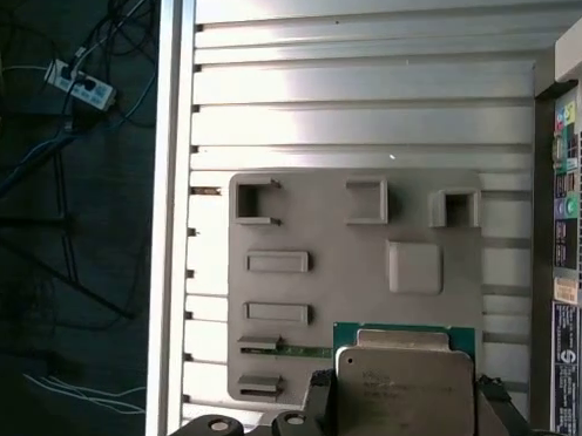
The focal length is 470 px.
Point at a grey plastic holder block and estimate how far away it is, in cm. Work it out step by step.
Position in the image: (343, 279)
Endpoints: (229, 287), (480, 287)
Apparent size = 480 - 229 = 251 px
True size ≈ 21.2 cm
Distance = focal length * true size / apparent size = 470 * 21.2 / 251 = 39.7 cm
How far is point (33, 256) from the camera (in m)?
1.376
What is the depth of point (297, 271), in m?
0.404
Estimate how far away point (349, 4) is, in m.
0.417
